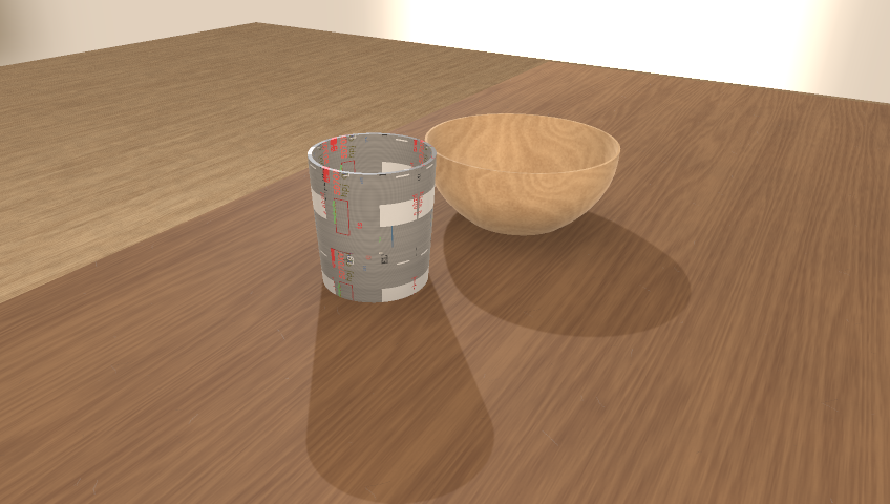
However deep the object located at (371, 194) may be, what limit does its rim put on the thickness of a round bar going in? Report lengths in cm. 7.1
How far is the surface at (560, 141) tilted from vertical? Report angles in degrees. 13
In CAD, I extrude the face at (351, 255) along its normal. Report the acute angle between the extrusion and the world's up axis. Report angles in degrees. 87
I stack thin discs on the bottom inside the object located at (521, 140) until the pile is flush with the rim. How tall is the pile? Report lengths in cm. 5.6
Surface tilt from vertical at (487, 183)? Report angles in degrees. 6
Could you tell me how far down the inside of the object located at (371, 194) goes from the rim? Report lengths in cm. 7.8
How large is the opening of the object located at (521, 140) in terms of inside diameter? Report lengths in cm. 14.1
